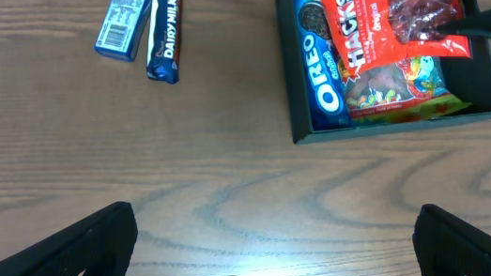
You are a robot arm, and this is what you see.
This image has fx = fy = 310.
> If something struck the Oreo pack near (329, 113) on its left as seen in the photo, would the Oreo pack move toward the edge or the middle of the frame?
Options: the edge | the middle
the edge
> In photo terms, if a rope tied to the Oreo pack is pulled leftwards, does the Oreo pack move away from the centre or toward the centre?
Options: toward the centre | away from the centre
toward the centre
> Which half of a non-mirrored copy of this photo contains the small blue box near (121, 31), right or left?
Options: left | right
left
